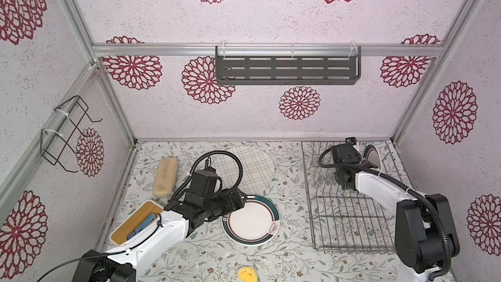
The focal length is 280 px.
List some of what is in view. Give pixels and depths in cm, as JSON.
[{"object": "dark rimmed plate in rack", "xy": [371, 151], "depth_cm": 104.8}, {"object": "plaid beige plate", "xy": [258, 170], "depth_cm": 112.3}, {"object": "green rimmed white plate", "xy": [248, 234], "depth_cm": 93.6}, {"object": "yellow tray with blue item", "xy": [148, 209], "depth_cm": 95.1}, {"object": "yellow cheese toy", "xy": [248, 274], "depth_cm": 84.4}, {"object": "wire dish rack", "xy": [342, 219], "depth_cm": 97.8}]
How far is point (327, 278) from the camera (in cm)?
86.2
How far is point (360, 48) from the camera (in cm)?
91.8
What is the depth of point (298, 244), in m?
0.935
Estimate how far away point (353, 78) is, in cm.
95.2
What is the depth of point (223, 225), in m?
0.941
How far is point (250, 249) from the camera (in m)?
0.921
